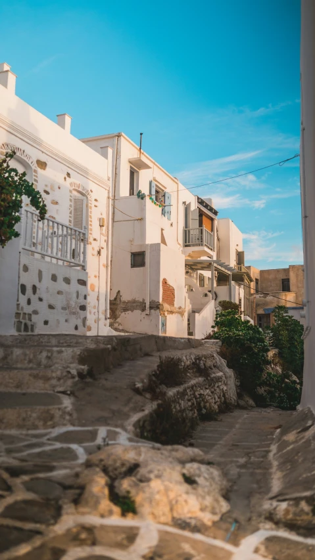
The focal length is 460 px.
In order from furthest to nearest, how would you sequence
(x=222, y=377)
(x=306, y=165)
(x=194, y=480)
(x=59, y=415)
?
(x=222, y=377), (x=306, y=165), (x=59, y=415), (x=194, y=480)

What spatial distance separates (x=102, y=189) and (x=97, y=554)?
1328 centimetres

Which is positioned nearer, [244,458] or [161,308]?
[244,458]

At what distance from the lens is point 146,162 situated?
66.3 ft

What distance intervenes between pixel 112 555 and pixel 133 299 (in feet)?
50.4

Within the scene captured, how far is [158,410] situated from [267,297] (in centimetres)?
3302

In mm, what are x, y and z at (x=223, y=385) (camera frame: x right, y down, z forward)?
(1289, 2041, 8930)

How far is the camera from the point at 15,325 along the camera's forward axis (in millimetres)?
8945

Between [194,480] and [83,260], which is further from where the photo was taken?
[83,260]

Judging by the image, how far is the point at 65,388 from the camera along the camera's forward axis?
5219 mm

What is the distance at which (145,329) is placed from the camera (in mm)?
17250

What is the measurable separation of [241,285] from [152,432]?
1080 inches

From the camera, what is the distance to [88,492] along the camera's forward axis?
112 inches

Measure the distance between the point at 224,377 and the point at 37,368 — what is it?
451 centimetres

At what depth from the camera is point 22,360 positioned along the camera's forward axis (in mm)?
6004

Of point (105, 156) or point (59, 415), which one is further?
point (105, 156)

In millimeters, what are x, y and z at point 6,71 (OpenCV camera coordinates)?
(-3674, -5064, 11180)

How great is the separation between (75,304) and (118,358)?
408 centimetres

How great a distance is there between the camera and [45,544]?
2.36 meters

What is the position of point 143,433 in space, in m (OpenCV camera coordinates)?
(-0.15, 1.55, 4.64)

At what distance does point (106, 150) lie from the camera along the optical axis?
15.5 m

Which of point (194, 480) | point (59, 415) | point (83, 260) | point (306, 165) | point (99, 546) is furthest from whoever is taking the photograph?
point (83, 260)

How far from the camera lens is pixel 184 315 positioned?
755 inches
